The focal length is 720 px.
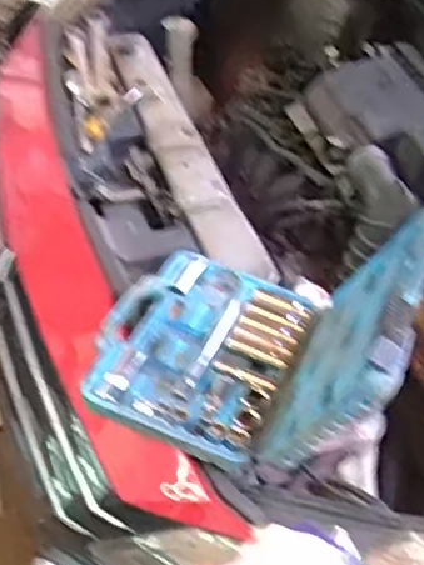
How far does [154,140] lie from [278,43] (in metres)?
0.539

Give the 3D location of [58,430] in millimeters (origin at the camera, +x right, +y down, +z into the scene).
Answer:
(-167, 163, 799)

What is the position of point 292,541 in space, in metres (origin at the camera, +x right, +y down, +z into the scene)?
(0.038, 0.125, 0.339)

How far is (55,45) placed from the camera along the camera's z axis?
119.7 centimetres

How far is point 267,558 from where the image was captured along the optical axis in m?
0.330

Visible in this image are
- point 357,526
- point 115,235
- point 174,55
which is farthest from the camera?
point 174,55

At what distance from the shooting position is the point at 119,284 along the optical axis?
883 millimetres

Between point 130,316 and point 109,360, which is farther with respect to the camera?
point 130,316

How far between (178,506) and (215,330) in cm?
18.6

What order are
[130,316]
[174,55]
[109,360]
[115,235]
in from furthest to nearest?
[174,55], [115,235], [130,316], [109,360]

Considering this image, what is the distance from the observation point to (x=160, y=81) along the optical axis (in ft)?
3.863

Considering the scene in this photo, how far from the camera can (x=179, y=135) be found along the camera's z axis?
106.0cm

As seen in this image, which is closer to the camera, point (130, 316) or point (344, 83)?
point (130, 316)

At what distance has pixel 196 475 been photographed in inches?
26.13

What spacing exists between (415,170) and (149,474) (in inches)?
20.66

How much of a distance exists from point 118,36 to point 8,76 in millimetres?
1488

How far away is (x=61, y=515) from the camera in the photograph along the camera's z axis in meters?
0.765

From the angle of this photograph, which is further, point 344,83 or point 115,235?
point 344,83

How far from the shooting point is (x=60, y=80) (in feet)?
3.659

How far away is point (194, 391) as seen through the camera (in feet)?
2.260

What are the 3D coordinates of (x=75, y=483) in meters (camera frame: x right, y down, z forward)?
(-0.142, 0.212, 0.760)

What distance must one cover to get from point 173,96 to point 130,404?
0.620 metres

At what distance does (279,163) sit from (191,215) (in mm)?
266
